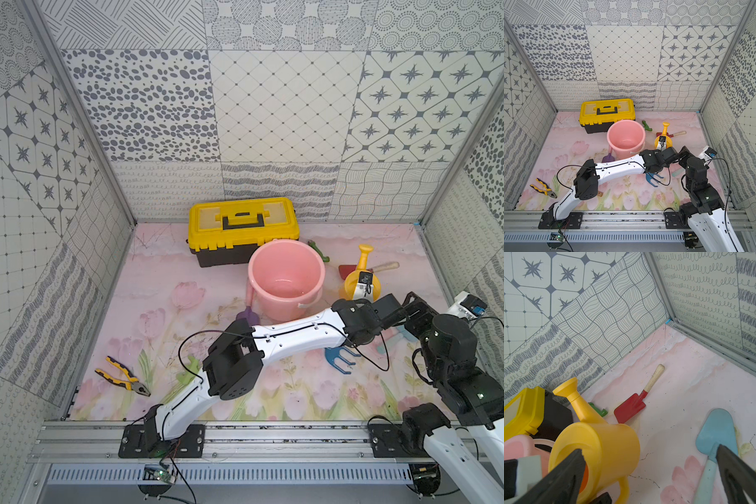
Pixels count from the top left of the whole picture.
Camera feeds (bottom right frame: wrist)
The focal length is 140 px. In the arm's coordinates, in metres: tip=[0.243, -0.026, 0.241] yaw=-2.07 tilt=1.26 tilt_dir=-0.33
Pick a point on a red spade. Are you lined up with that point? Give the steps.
Red spade: pixel (630, 408)
Where the gripper would land, going straight down: (711, 492)
Offset right in the picture ≈ -0.179 m
Offset up in the picture ≈ 0.197 m
Picture right, in the arm's axes = (cos(yaw), sin(yaw)) = (cos(-2.07), sin(-2.07)) = (-0.479, -0.878)
Picture up, in the arm's axes = (-sin(yaw), cos(yaw)) = (0.878, -0.479)
Move = offset right × picture right + offset up × picture up = -0.179 × (-0.479, -0.878) + 0.197 × (0.878, -0.479) = (0.259, 0.063) m
Target = tip + move = (0.243, -0.026) + (0.259, 0.063) = (0.502, 0.037) m
Length of the move = √(0.259² + 0.063²) = 0.267 m
Lined up (within 0.02 m)? 0.267 ≥ 0.02, so no
